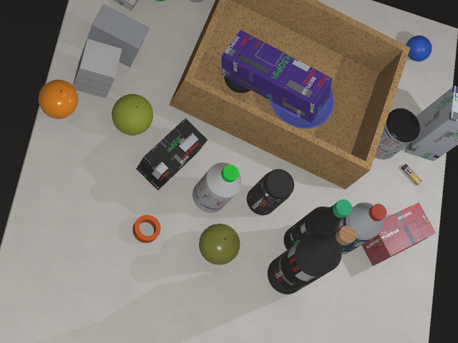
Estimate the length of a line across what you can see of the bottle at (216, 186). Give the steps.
Real size ≈ 6.5 cm
Endpoints: (205, 175), (229, 199)
Size in the image = √((229 - 205)² + (199 - 175)²) = 34 px
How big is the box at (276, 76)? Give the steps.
Real size ≈ 21.7 cm
Endpoints: (225, 49), (325, 102)
Size in the image = √((325 - 225)² + (102 - 49)²) = 113 px
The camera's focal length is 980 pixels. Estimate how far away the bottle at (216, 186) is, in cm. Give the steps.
Distance from the camera = focal length × real size / size in the image = 980 × 6.5 / 34 = 187.4 cm
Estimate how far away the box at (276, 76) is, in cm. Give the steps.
Distance from the camera = focal length × real size / size in the image = 980 × 21.7 / 113 = 188.2 cm
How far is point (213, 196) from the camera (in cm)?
181.8
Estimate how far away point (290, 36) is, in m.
2.081
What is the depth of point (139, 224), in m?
1.848
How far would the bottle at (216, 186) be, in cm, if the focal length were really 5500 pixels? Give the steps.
Distance from the camera = focal length × real size / size in the image = 5500 × 6.5 / 34 = 1051.5 cm
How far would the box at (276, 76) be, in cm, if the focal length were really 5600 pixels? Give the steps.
Distance from the camera = focal length × real size / size in the image = 5600 × 21.7 / 113 = 1075.4 cm
